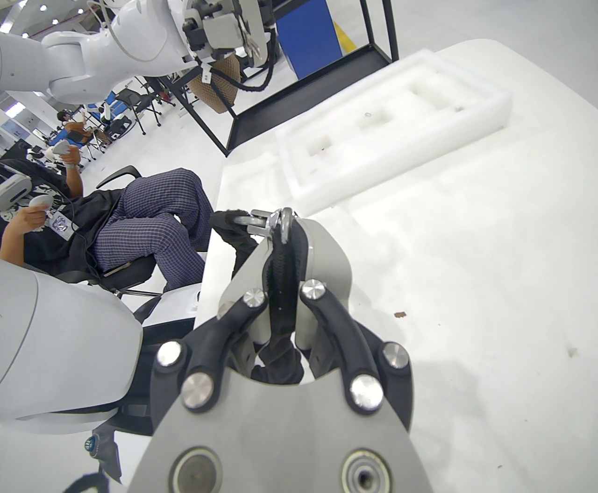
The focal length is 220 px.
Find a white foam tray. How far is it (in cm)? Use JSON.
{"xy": [422, 107], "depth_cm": 29.6}
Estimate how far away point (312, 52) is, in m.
1.32
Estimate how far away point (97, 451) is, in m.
0.58
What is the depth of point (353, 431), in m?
0.05
